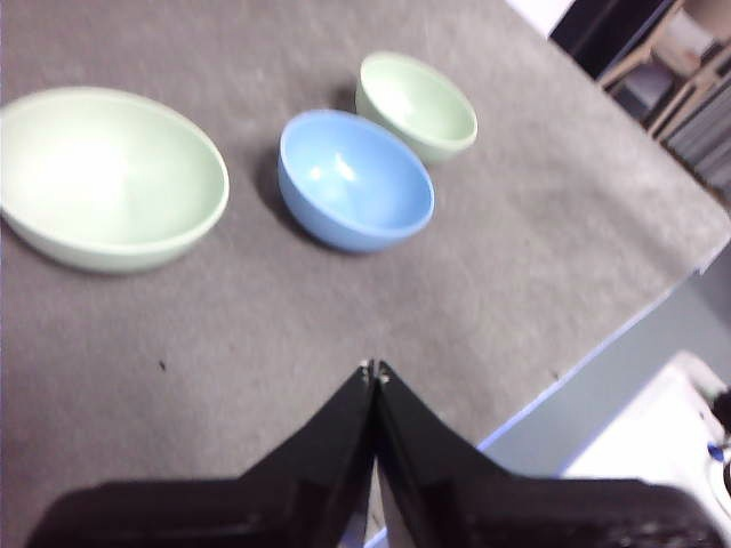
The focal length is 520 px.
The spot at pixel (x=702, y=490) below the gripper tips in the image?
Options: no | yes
yes

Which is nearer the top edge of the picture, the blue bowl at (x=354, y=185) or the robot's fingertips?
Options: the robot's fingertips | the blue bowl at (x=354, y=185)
the blue bowl at (x=354, y=185)

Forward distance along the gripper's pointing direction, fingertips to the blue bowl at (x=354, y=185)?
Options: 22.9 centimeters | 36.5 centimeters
36.5 centimeters

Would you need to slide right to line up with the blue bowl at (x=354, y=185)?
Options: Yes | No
No

